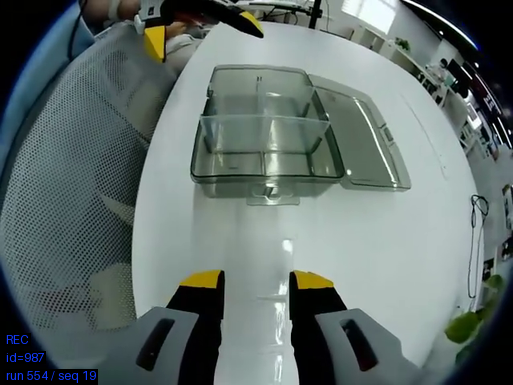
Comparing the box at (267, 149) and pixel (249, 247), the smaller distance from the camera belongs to pixel (249, 247).
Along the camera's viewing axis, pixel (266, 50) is 275 millimeters out.
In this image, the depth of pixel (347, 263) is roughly 140 millimeters.
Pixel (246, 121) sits 130 millimeters from the camera.
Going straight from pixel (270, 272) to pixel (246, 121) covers 129 millimeters.
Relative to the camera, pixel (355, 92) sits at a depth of 191 millimeters.
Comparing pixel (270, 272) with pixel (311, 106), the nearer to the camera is pixel (270, 272).
